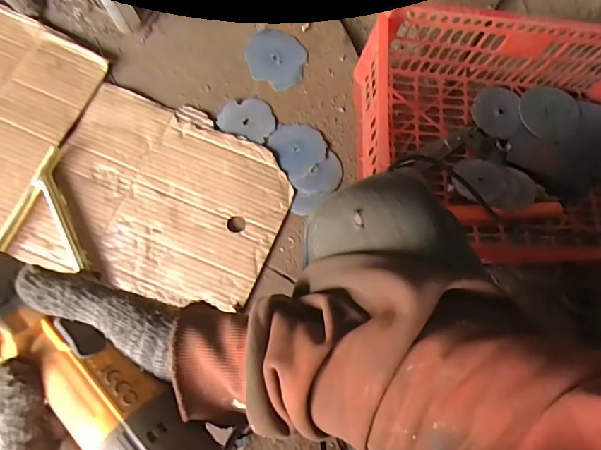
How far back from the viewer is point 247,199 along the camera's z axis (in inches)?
22.56

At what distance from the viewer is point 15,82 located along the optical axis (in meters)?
0.59

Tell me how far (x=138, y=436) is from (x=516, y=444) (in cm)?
21.0

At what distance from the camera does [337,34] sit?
62.5 centimetres

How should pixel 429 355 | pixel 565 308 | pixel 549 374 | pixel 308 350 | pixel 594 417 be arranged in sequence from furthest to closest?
pixel 565 308 > pixel 308 350 > pixel 429 355 > pixel 549 374 > pixel 594 417

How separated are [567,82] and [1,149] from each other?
32.74 inches

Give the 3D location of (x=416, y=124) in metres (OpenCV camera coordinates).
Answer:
(0.176, -0.152, 0.594)

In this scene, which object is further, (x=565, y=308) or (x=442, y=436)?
(x=565, y=308)

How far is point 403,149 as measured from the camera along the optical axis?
59.0cm

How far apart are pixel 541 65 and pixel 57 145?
695 millimetres

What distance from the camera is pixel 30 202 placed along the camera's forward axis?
1.826ft

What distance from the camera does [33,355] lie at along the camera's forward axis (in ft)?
0.88

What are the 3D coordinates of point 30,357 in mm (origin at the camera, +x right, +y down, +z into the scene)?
(-167, 83, 266)

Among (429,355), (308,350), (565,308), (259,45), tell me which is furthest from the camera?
(259,45)

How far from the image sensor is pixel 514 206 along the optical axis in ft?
1.80

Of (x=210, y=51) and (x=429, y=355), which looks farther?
(x=210, y=51)

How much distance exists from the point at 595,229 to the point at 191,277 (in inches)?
23.37

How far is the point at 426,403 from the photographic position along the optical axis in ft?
0.68

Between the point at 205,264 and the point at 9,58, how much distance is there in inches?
15.94

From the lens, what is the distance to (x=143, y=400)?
0.860ft

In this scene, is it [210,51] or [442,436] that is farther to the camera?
[210,51]

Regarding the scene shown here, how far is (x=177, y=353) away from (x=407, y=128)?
46.0 centimetres

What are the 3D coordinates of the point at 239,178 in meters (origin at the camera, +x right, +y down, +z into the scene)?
(-0.085, -0.067, 0.580)
